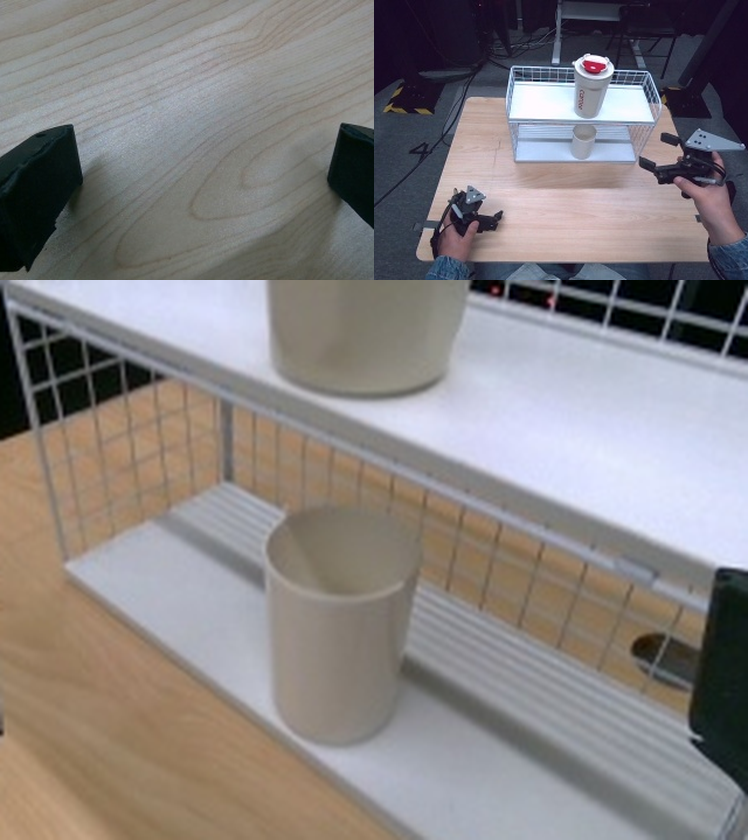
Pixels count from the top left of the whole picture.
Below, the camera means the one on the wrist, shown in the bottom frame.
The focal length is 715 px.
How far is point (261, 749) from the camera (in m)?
0.38
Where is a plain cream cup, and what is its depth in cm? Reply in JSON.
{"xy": [342, 622], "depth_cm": 30.3}
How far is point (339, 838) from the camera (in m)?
0.34
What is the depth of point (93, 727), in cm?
39.0
